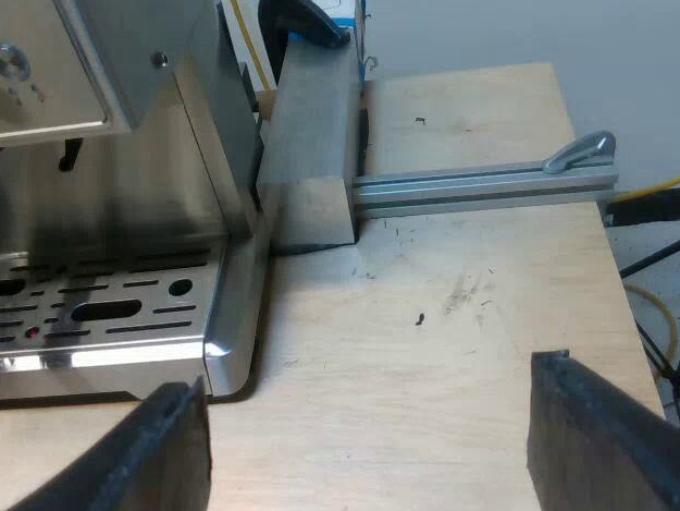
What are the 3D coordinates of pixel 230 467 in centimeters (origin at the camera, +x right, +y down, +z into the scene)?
(-7.7, 14.8, 46.5)

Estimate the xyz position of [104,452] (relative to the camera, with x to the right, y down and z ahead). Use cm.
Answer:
(-2.9, 2.5, 8.4)

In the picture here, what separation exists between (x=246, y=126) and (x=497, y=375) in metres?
0.297

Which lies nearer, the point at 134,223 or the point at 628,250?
the point at 134,223

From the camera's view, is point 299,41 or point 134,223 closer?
point 134,223

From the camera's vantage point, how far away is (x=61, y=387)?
19.75 inches

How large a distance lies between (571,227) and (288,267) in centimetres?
25.5

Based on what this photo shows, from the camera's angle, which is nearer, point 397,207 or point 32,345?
point 32,345

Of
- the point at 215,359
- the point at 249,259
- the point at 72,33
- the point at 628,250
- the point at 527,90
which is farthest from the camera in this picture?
the point at 628,250

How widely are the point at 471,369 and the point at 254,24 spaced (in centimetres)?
93.4

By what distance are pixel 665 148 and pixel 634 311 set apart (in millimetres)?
352

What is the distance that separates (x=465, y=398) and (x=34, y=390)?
32.1cm

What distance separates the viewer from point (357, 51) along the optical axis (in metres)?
0.780

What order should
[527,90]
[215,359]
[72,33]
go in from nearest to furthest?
[72,33], [215,359], [527,90]

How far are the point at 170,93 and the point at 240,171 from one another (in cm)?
9.4

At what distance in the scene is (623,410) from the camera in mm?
89

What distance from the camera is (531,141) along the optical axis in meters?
0.690

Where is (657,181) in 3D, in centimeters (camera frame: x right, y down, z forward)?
(70.2, -16.3, 147.4)

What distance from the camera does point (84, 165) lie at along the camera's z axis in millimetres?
525

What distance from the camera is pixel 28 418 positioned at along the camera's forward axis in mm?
525

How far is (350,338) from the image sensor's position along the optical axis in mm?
534

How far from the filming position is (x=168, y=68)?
421mm

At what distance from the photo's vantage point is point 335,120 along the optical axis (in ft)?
2.076
